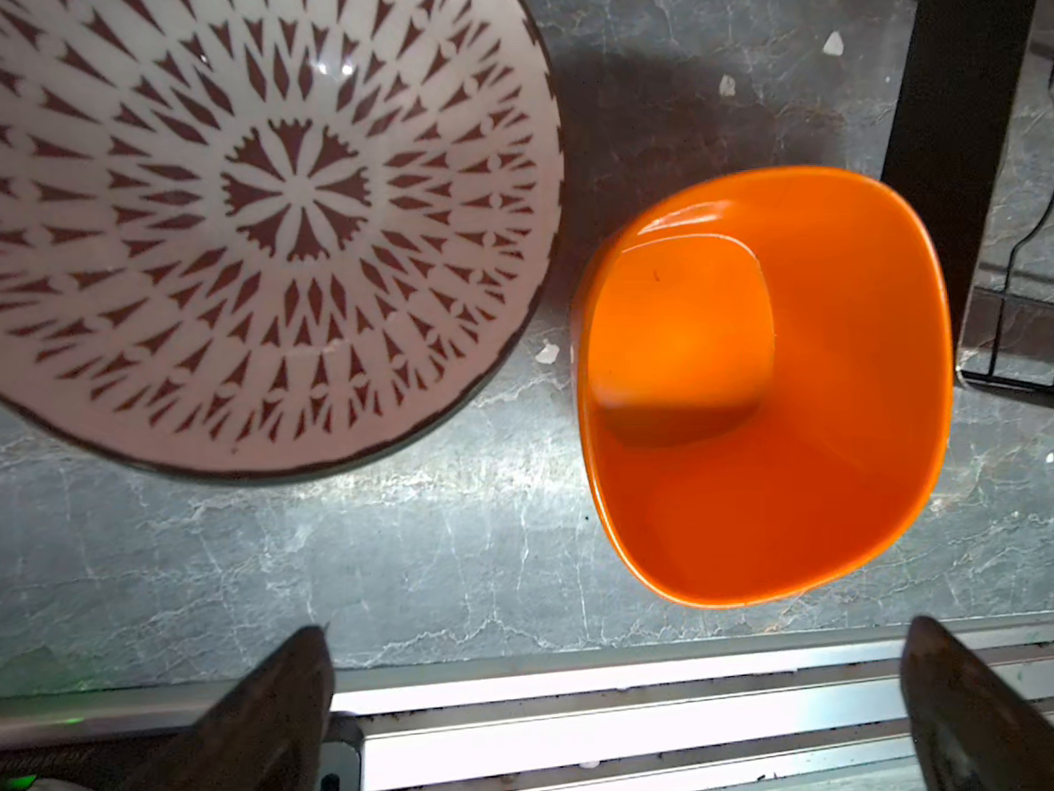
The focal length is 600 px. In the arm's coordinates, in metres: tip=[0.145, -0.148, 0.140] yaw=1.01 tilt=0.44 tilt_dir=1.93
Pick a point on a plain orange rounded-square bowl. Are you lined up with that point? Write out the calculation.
Plain orange rounded-square bowl: pixel (762, 384)
Where the gripper would land: (511, 416)
Offset right in the image ≈ 0.101 m
Offset up in the image ≈ 0.004 m
Image right, in the arm's axes = (cos(yaw), sin(yaw)) = (cos(1.01), sin(1.01)) = (0.532, 0.847)
Image up, in the arm's axes = (-sin(yaw), cos(yaw)) = (-0.847, 0.532)
Move = offset right * image right + offset up * image up = 0.101 * (0.532, 0.847) + 0.004 * (-0.847, 0.532) = (0.050, 0.088) m
New position = tip + move = (0.145, -0.148) + (0.050, 0.088) = (0.195, -0.060) m
Length of the move = sqrt(0.050^2 + 0.088^2) = 0.101 m
Lined up (within 0.02 m)? 0.101 >= 0.02, so no
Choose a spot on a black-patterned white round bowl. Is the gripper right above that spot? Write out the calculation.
Black-patterned white round bowl: pixel (203, 139)
Where the gripper would land: (511, 416)
Offset right in the image ≈ -0.077 m
Offset up in the image ≈ 0.083 m
Image right, in the arm's axes = (cos(yaw), sin(yaw)) = (cos(1.01), sin(1.01)) = (0.532, 0.847)
Image up, in the arm's axes = (-sin(yaw), cos(yaw)) = (-0.847, 0.532)
Move = offset right * image right + offset up * image up = -0.077 * (0.532, 0.847) + 0.083 * (-0.847, 0.532) = (-0.111, -0.021) m
New position = tip + move = (0.145, -0.148) + (-0.111, -0.021) = (0.034, -0.169) m
Length of the move = sqrt((-0.111)^2 + (-0.021)^2) = 0.113 m
Lined up (within 0.02 m)? 0.113 >= 0.02, so no
